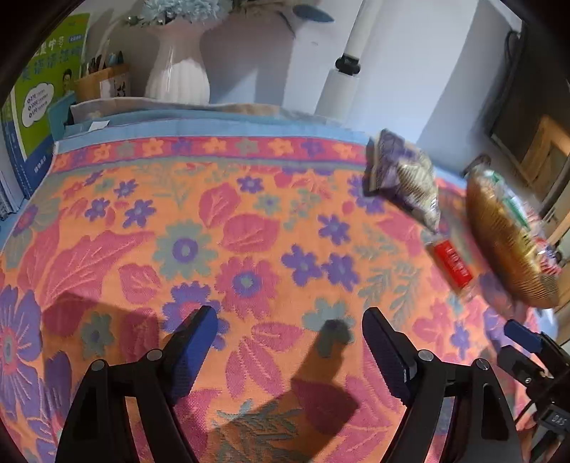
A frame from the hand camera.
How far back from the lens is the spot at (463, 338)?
Approximately 13.9 centimeters
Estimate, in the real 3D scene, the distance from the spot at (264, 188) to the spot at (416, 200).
Approximately 16.7 centimeters
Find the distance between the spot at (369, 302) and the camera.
Approximately 14.4 centimeters
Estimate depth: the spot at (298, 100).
Approximately 31.9 centimeters
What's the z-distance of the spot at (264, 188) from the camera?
Approximately 19.4 centimeters
